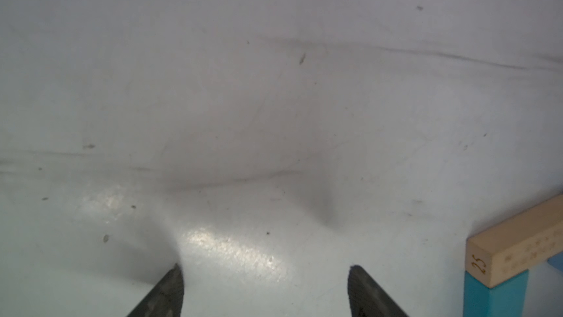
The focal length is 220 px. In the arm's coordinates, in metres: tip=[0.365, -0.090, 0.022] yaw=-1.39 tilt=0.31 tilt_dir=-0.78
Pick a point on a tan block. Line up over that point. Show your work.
Tan block: at (509, 255)
Going straight down, the gripper lands at: (250, 258)
Gap right in the picture ~ 0.148 m
Gap up in the picture ~ -0.017 m
Picture right, in the arm's axes = (cos(yaw), sin(yaw)) = (cos(-1.39), sin(-1.39)) = (0.180, -0.984)
Picture up, in the arm's axes = (-sin(yaw), cos(yaw)) = (0.984, 0.180)
Move = gap right * picture right + gap up * picture up = 0.148 * (0.180, -0.984) + (-0.017) * (0.984, 0.180) = (0.010, -0.149) m
New position = tip + move = (0.365, -0.090) + (0.010, -0.149) = (0.375, -0.239) m
Distance to move = sqrt(0.010**2 + (-0.149)**2) = 0.149 m
Already lined up (within 0.02 m)? 0.149 >= 0.02, so no
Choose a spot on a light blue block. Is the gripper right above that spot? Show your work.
Light blue block: at (492, 306)
Going straight down, the gripper lands at: (250, 258)
Gap right in the picture ~ 0.149 m
Gap up in the picture ~ -0.053 m
Picture right, in the arm's axes = (cos(yaw), sin(yaw)) = (cos(-1.39), sin(-1.39)) = (0.180, -0.984)
Picture up, in the arm's axes = (-sin(yaw), cos(yaw)) = (0.984, 0.180)
Move = gap right * picture right + gap up * picture up = 0.149 * (0.180, -0.984) + (-0.053) * (0.984, 0.180) = (-0.025, -0.156) m
New position = tip + move = (0.365, -0.090) + (-0.025, -0.156) = (0.340, -0.246) m
Distance to move = sqrt((-0.025)**2 + (-0.156)**2) = 0.158 m
Lined up (within 0.02 m)? 0.158 >= 0.02, so no
